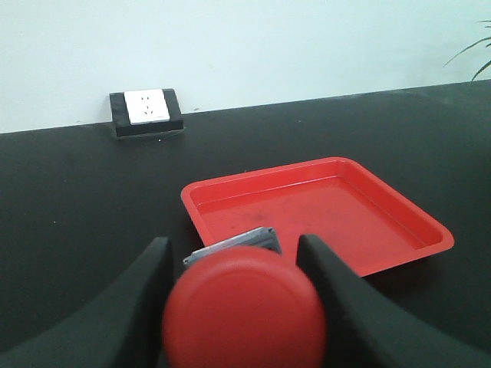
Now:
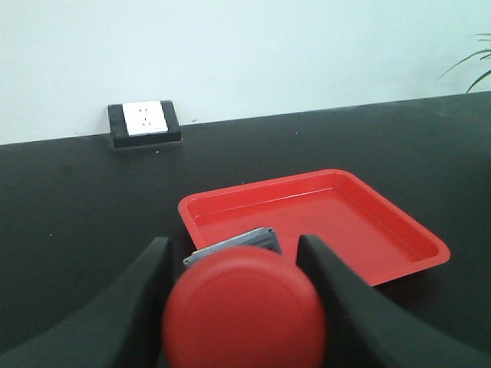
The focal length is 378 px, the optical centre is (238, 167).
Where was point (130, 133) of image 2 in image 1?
[132, 122]
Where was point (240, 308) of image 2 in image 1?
on the gripper
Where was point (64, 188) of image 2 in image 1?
[67, 176]
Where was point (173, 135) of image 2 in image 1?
[175, 123]
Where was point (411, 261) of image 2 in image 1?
[414, 247]
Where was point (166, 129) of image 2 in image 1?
[168, 118]
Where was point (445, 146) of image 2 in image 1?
[449, 133]
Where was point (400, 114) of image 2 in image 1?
[404, 102]
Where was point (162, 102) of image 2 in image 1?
[164, 90]
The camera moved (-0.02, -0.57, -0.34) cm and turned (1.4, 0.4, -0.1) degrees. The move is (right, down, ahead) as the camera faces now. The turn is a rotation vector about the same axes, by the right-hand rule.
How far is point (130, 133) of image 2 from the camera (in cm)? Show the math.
Match in image 1: (132, 122)
Lens distortion: small
Without the rotation = (132, 122) rotated by (-1.4, -0.4, 0.1) degrees = (129, 131)
Shift in y = 131 - 133 = -2 px, too small to triangulate
Depth ~ 82.3 cm
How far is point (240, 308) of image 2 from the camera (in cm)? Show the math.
Match in image 1: it moves with the camera, so can't triangulate
Depth ~ 8.2 cm
